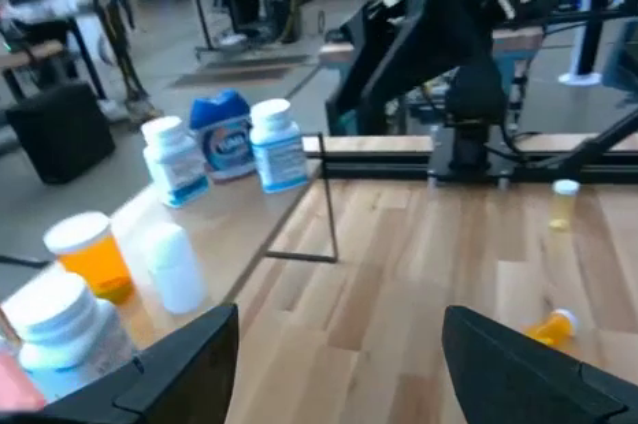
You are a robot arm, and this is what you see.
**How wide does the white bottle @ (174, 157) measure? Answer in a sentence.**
The estimated width of the white bottle @ (174, 157) is 54 mm.

